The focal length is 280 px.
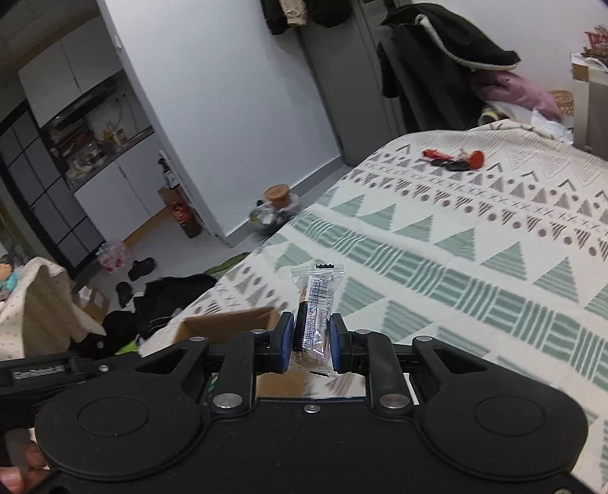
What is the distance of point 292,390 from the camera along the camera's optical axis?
0.27 meters

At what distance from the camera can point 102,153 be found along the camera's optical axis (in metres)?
1.91

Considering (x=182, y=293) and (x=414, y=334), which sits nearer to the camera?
(x=414, y=334)

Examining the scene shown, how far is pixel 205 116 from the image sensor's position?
1221mm

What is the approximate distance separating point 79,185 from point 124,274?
3.025 feet

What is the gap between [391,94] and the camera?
2.899 ft

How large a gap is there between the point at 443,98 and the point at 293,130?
1.08 metres

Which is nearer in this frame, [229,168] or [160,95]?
[160,95]

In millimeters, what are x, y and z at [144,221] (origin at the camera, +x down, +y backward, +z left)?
(-259, -2256, 1524)

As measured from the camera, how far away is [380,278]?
409mm

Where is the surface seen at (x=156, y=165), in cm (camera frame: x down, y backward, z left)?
(-74.6, -215.6, 136.8)

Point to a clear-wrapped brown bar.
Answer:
[315, 311]

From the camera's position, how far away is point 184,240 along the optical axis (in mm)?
1823

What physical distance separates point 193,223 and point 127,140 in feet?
3.94

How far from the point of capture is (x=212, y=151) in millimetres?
1310

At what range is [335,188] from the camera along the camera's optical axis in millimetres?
645

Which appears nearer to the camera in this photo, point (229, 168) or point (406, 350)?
point (406, 350)

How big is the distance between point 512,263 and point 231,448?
0.40 meters
